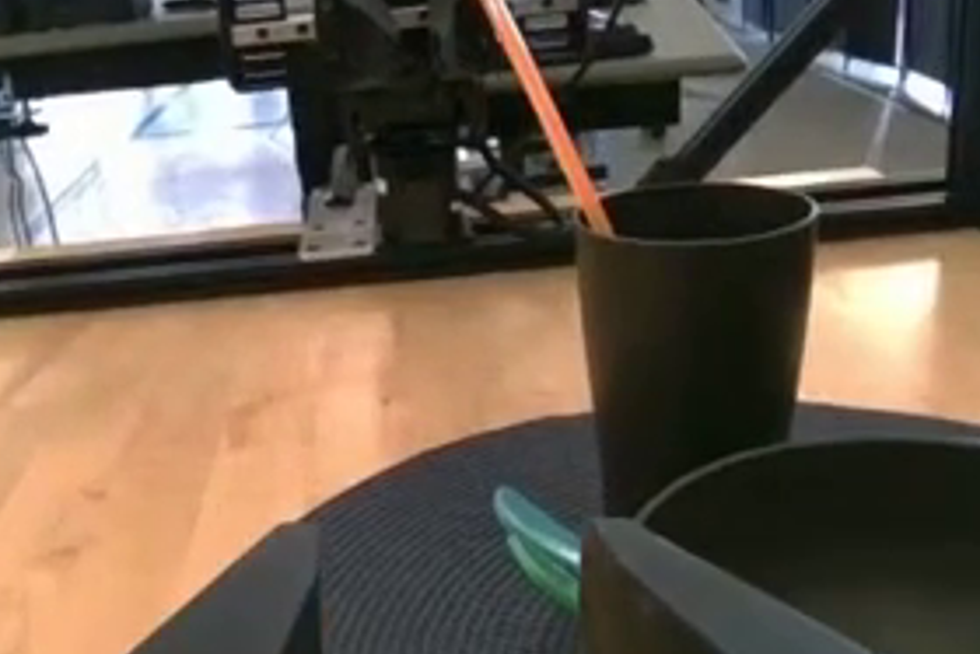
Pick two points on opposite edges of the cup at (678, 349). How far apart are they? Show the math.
True span ≈ 6.7 cm
Edge pixels: (586, 349), (803, 349)
Span in pixels = 803 − 586 = 217 px
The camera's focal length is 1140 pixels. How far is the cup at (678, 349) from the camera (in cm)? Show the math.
Distance = focal length × true span / span in pixels = 1140 × 6.7 / 217 = 35.2 cm
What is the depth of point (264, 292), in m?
0.767
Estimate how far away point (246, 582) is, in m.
0.091
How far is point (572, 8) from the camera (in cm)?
56.6
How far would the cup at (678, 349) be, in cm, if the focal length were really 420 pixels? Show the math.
Distance = focal length × true span / span in pixels = 420 × 6.7 / 217 = 13.0 cm
